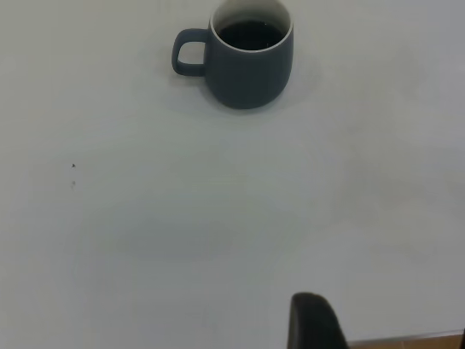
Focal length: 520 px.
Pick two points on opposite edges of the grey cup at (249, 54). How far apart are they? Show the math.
Actual span: about 13.5 cm
Opposite edges: (172, 54), (292, 54)
Apparent span = 292 - 172 = 120 px
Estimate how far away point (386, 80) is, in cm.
59.5
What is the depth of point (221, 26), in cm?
55.8
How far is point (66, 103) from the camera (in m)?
0.601
